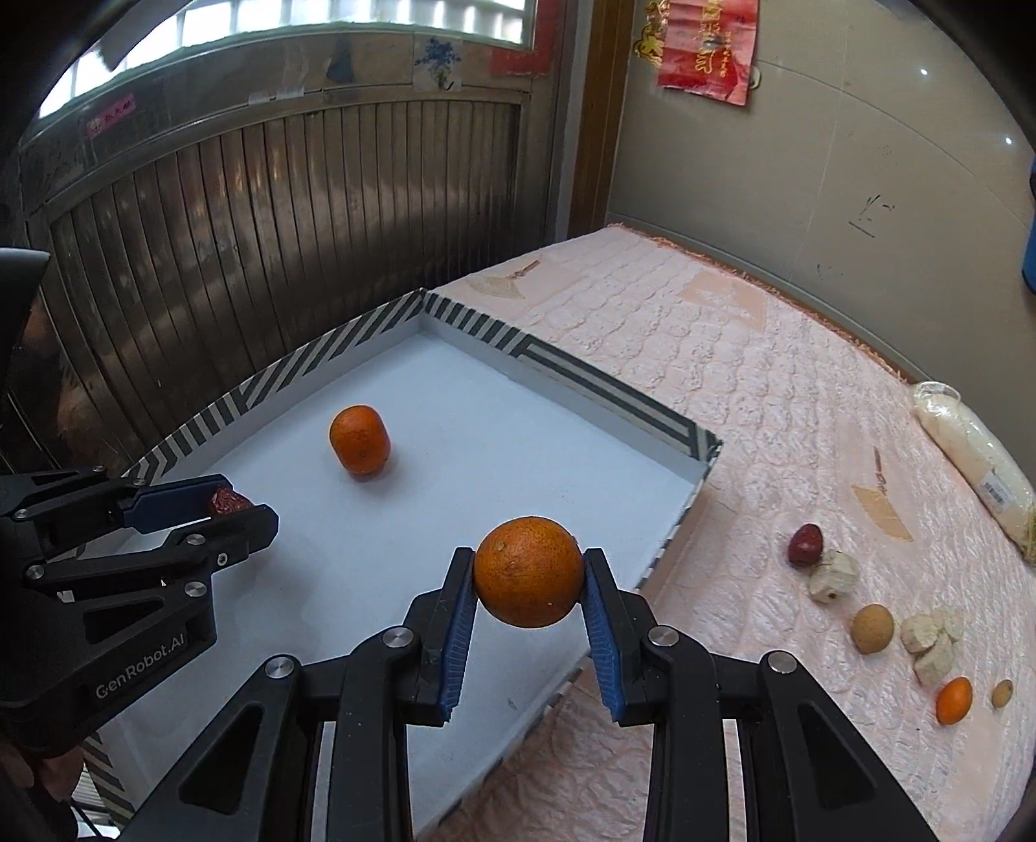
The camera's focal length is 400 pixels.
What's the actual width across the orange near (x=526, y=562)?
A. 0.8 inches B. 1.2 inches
B. 1.2 inches
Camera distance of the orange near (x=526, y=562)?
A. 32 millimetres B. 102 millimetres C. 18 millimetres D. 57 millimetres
B. 102 millimetres
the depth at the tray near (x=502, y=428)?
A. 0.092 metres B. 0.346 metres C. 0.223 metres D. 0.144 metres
C. 0.223 metres
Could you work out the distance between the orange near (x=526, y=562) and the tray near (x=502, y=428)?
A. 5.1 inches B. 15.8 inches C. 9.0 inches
A. 5.1 inches
